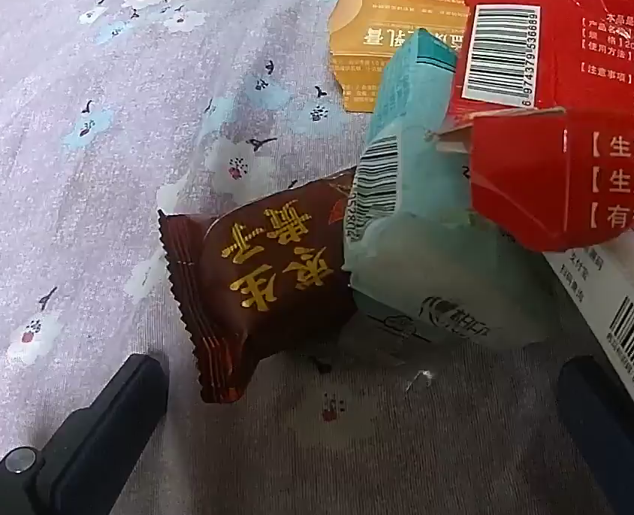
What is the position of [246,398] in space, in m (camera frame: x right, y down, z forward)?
(-0.018, 0.036, 0.112)

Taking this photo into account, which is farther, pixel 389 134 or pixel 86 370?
pixel 86 370

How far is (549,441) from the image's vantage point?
99 mm

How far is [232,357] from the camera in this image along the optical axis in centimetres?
9.6

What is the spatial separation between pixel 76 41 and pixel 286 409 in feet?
0.698

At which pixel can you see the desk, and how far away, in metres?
(66, 27), 0.212 metres

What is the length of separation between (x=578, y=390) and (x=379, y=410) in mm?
47

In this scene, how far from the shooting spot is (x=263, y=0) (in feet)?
0.664

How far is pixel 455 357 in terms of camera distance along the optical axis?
11.3 cm

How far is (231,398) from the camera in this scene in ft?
0.311

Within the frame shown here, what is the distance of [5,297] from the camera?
0.132 meters

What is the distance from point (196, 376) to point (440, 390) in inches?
2.46

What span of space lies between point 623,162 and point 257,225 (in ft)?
0.244

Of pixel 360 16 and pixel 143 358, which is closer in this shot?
pixel 143 358

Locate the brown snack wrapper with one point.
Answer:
(261,290)

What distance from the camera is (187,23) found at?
7.75 inches

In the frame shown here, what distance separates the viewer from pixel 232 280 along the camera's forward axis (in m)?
0.099

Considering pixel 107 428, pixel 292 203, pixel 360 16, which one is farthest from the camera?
pixel 360 16

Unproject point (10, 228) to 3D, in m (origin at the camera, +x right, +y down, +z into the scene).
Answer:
(-0.115, -0.008, 0.145)
